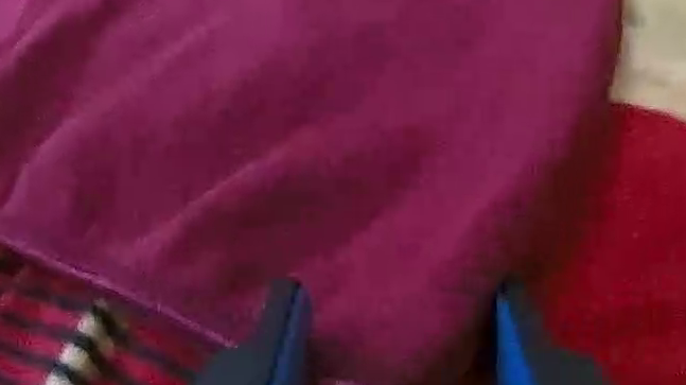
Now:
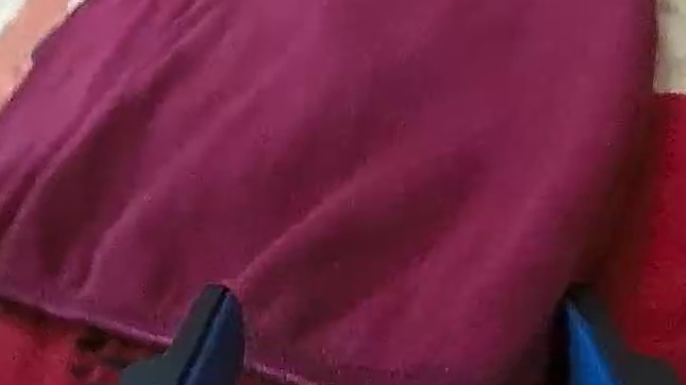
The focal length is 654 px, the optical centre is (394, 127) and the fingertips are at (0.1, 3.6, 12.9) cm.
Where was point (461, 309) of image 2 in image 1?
[395, 289]
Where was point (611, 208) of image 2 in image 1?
[553, 207]
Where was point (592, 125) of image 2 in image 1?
[545, 122]
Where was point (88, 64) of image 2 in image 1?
out of view
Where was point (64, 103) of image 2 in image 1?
[6, 12]
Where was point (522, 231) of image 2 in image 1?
[465, 219]
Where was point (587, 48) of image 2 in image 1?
[550, 44]
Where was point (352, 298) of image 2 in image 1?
[284, 262]
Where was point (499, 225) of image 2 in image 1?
[442, 207]
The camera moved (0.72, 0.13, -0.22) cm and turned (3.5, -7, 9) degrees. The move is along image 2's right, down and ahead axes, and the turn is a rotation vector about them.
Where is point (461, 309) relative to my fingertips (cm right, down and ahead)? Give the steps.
Match in image 1: (395, 289)
Lens distortion: small
Corrected for the turn = (395, 289) rotated by (-3.5, 7, -9) degrees = (505, 325)
Disparity in x = 505 - 461 = 44 px
Pixels from centre = 505 - 394 = 111 px
Depth = (focal length * move right - pixels from centre * move ahead) / disparity = (654 * 0.72 - 111 * (-0.22)) / 44 = (470.88 - (-24.42)) / 44 = 495.3 / 44 = 11.3 cm
Right of the camera = (x - centre x) * depth / focal length = (461 - 394) * 11.3 / 654 = 1.2 cm
Down from the camera = (y - centre y) * depth / focal length = (309 - 127) * 11.3 / 654 = 3.1 cm
From the fingertips = (right, down, depth) - fingertips = (1.2, 3.1, 11.3) - (0.1, 3.6, 12.9) = (1.1, -0.5, -1.6) cm
Between the fingers? yes
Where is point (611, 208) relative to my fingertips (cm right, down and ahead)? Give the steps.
Match in image 1: (553, 207)
Lens distortion: too large to triangulate
Depth ~ 12.3 cm
Right of the camera ~ 4.3 cm
Down from the camera ~ 1.6 cm
From the fingertips = (right, down, depth) - fingertips = (4.3, 1.6, 12.3) - (0.1, 3.6, 12.9) = (4.2, -2.0, -0.6) cm
Between the fingers? no
